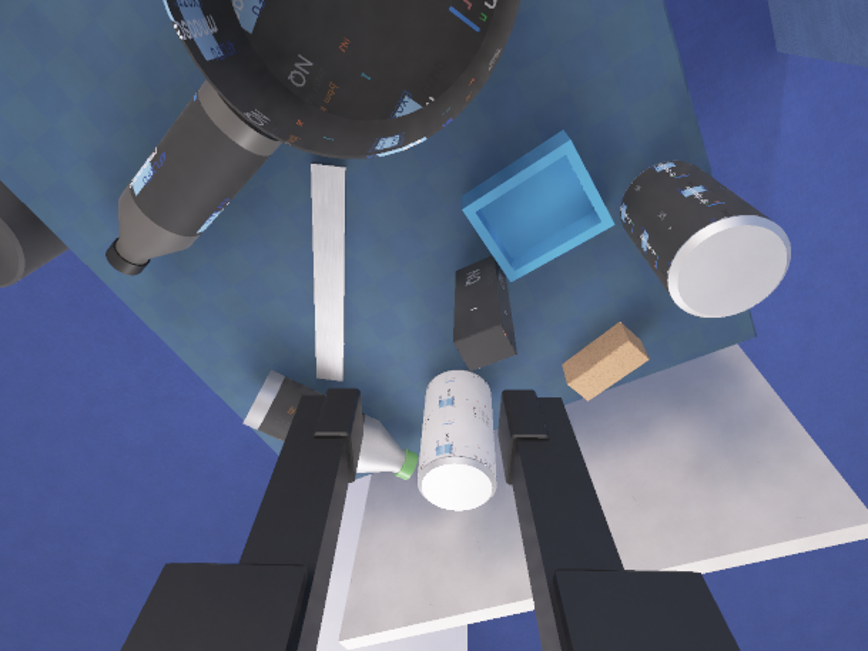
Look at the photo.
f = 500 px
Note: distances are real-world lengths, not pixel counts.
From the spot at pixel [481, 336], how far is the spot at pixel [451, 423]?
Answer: 117 millimeters
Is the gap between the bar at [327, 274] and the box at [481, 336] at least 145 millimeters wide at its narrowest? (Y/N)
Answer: N
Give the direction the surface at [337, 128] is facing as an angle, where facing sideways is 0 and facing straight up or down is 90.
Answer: 7°
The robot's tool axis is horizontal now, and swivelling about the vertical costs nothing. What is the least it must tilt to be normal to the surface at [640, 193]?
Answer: 0°
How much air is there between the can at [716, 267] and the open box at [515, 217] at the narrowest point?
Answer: 10 millimeters
